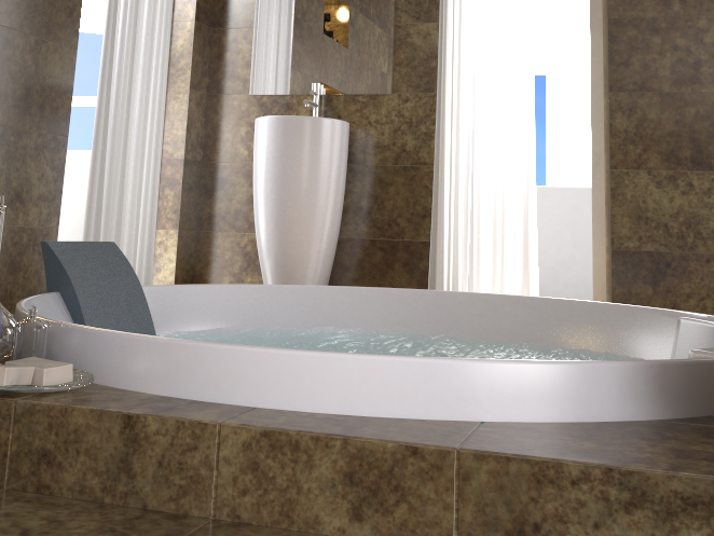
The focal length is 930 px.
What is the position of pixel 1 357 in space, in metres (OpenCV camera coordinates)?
(-0.62, 0.15, 1.72)

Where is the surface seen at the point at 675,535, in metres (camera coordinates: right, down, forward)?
(0.38, 0.30, 1.21)

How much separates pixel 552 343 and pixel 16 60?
2143 mm

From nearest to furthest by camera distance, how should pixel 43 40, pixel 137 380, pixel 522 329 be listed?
pixel 137 380, pixel 522 329, pixel 43 40

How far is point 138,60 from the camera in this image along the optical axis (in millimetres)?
4137

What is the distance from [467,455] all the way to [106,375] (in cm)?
66

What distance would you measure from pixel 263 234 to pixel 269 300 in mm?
1364

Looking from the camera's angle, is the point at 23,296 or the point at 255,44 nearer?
the point at 23,296

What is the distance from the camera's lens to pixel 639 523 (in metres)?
1.22

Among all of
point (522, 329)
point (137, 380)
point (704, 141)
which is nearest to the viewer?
point (137, 380)

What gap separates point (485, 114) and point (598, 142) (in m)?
0.54

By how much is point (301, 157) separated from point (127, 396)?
2.83m

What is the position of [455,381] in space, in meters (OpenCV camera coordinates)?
(0.15, 0.16, 1.46)

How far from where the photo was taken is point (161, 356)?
156 cm

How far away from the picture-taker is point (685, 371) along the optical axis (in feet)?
5.13

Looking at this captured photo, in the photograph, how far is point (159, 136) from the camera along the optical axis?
4.34 meters

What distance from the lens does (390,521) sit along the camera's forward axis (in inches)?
51.6

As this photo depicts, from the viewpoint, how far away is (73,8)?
145 inches

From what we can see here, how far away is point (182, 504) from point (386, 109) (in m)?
3.41

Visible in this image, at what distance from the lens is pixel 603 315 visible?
114 inches

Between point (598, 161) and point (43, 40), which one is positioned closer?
point (43, 40)

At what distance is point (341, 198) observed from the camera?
446cm
